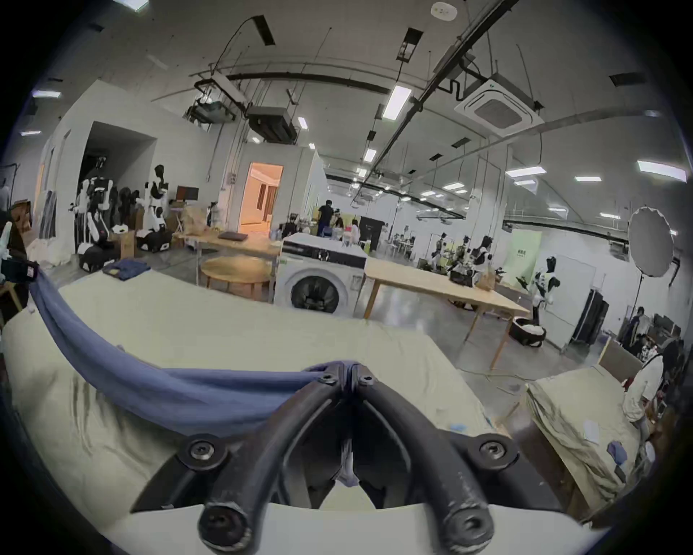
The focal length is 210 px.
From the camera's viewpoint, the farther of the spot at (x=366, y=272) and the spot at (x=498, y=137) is the spot at (x=498, y=137).
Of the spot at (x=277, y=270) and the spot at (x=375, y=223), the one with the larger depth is the spot at (x=375, y=223).
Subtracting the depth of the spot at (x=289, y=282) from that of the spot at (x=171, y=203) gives 2.25m.
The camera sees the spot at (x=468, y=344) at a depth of 2.27m.
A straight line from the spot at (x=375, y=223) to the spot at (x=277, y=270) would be 6.86m long.
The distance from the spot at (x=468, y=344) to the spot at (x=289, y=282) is 2.31m.
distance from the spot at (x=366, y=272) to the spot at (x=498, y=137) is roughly 7.01m
